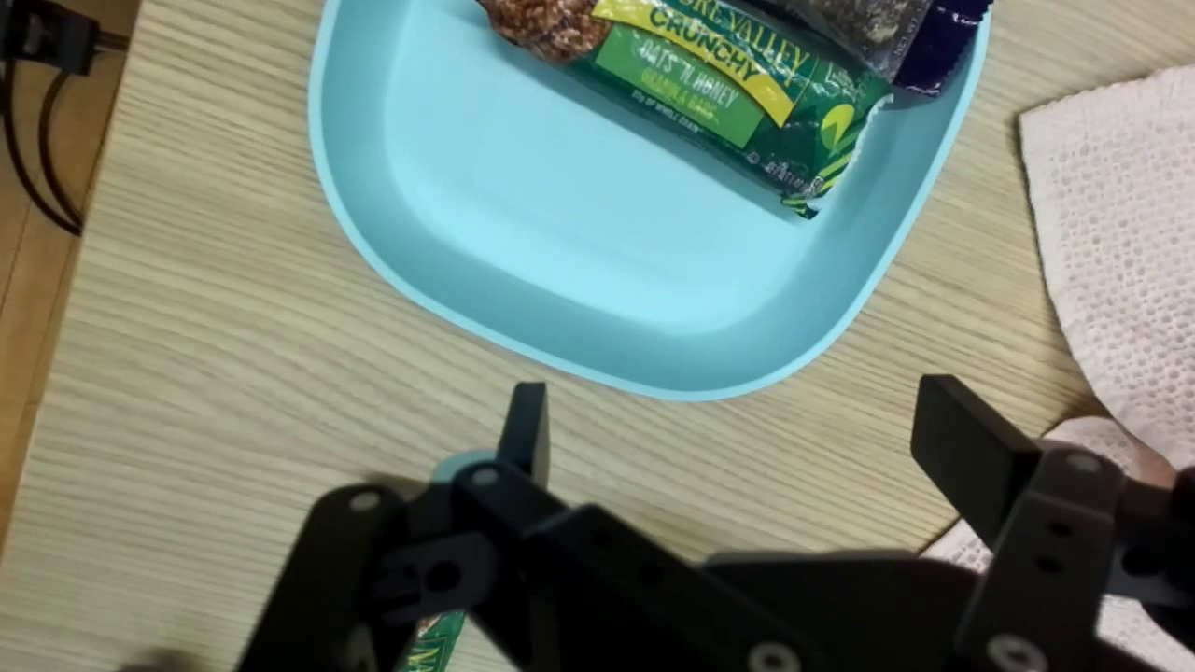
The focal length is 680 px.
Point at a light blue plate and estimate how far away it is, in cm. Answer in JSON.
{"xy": [541, 216], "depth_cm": 23.6}
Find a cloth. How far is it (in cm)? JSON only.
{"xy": [1105, 138], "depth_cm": 24.8}
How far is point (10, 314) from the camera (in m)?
0.928
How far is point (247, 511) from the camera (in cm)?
25.1
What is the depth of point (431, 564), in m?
0.103
